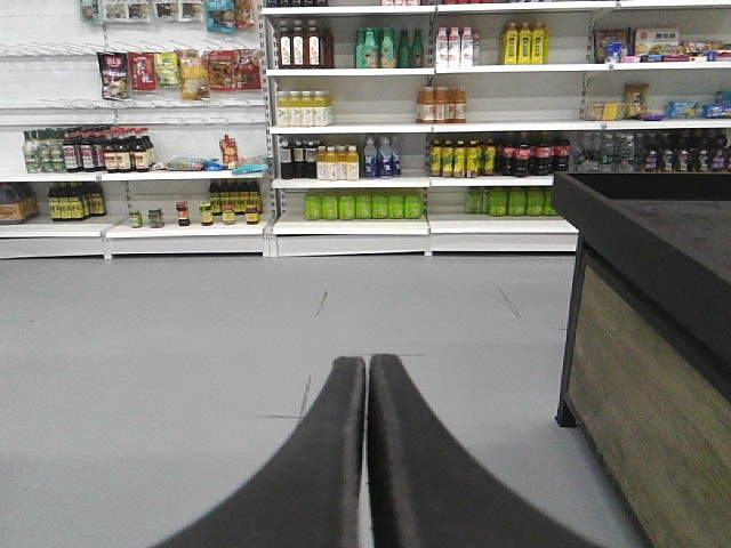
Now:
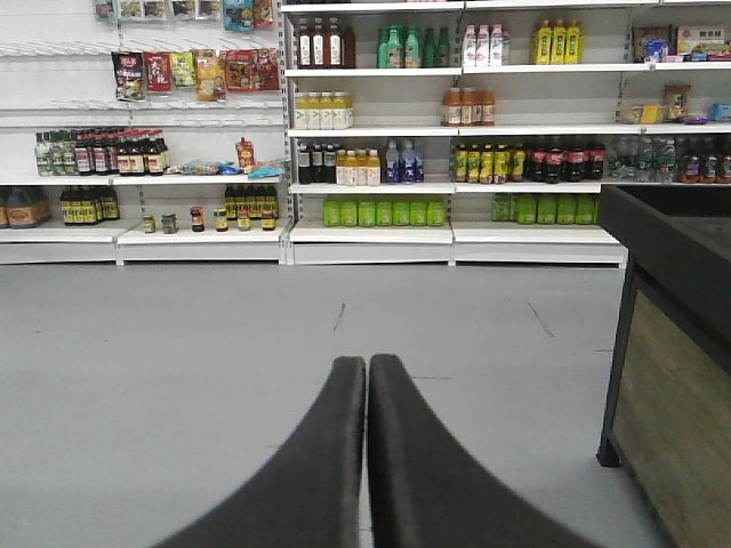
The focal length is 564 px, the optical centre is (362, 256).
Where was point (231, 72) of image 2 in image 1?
[214, 72]
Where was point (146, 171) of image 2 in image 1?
[133, 168]
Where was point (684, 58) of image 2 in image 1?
[641, 59]
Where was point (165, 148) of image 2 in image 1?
[150, 146]
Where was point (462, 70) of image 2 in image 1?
[434, 70]
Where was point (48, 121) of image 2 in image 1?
[35, 120]
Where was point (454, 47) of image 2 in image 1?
[427, 48]
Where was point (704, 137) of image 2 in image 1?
[661, 132]
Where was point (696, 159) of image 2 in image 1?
[653, 153]
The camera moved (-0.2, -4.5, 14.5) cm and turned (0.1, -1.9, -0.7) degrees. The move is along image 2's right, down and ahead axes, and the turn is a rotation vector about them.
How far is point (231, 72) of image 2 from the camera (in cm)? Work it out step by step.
Match in image 1: (214, 72)
Lens distortion: small
Corrected for the turn = (214, 72) rotated by (-0.1, 1.9, 0.7) degrees = (236, 73)
Parallax in x = 236 − 231 = 5 px, too small to triangulate
Estimated depth ≈ 304.4 cm
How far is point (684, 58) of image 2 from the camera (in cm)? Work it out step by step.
Match in image 1: (641, 59)
Lens distortion: small
Corrected for the turn = (641, 59) rotated by (-0.1, 1.9, 0.7) degrees = (667, 60)
Parallax in x = 667 − 684 = -17 px
Pixels from centre = 667 − 362 = 305 px
Depth = (focal length × move right − pixels from centre × move ahead) / parallax = (564 × (-0.2) − 305 × 14.5) / (-17) = (-112.8 − 4422.5) / (-17) = -4535.3 / (-17) = 266.8 cm
